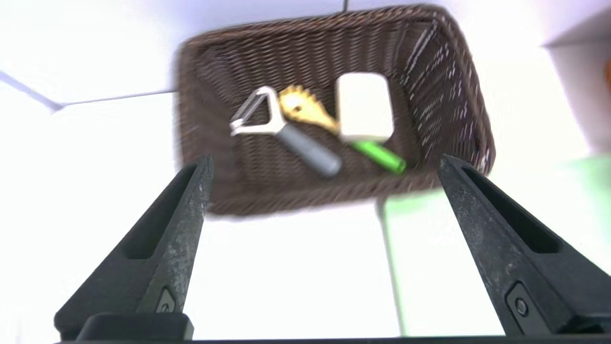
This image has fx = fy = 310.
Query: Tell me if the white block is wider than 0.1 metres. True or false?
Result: False.
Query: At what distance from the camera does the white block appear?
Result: 0.365 metres.
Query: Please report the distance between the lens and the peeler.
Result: 0.386 metres.
